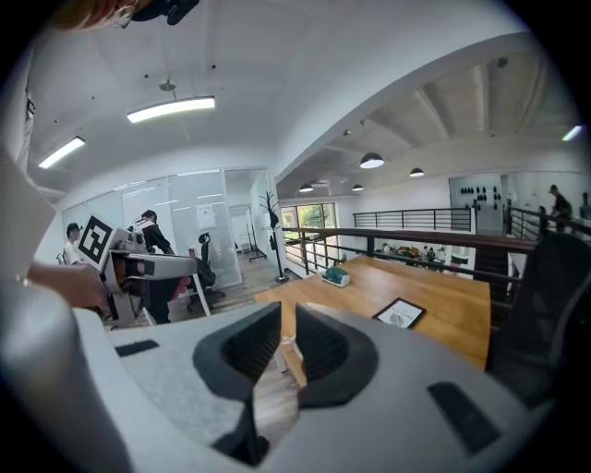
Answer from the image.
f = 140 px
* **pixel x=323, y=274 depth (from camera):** 88 centimetres
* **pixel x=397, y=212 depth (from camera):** 575 centimetres
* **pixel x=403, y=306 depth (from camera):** 48 centimetres
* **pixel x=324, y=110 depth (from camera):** 128 centimetres
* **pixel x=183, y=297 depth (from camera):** 226 centimetres
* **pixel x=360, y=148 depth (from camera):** 441 centimetres
